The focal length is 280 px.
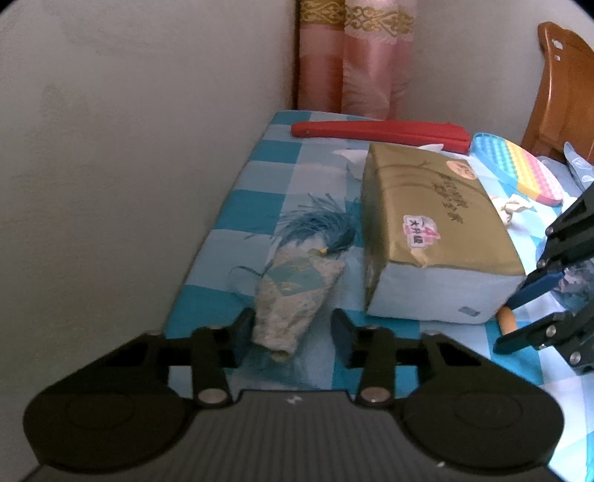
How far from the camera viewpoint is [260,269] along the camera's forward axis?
0.623 feet

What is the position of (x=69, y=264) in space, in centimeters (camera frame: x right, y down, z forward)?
(-8.6, 0.7, 8.0)

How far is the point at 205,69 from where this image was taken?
0.513 feet

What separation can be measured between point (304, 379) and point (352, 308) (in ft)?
0.181

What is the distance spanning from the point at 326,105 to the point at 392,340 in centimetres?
52.7

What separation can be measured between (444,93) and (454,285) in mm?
1049

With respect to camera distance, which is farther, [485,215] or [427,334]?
[485,215]

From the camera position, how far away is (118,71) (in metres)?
0.082

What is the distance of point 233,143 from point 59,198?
193 mm

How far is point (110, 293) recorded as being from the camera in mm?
107

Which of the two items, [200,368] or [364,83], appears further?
[364,83]

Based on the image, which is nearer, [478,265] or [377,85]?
[478,265]

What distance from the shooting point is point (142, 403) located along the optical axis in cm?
4.9

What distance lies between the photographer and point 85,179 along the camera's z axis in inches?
3.28

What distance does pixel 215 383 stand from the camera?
64 millimetres

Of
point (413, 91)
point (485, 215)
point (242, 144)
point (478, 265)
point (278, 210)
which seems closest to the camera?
point (478, 265)

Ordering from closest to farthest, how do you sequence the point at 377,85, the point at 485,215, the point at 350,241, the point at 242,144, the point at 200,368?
1. the point at 200,368
2. the point at 485,215
3. the point at 350,241
4. the point at 242,144
5. the point at 377,85

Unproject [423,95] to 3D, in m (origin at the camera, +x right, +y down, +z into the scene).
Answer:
(0.493, -0.579, 0.858)

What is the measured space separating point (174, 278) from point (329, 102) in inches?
18.81

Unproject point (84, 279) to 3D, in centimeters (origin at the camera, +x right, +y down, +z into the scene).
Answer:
(-8.6, 1.3, 8.9)

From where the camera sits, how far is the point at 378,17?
306 mm

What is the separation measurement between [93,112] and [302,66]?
0.494m

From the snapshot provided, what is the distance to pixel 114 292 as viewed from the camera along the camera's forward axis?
0.363ft
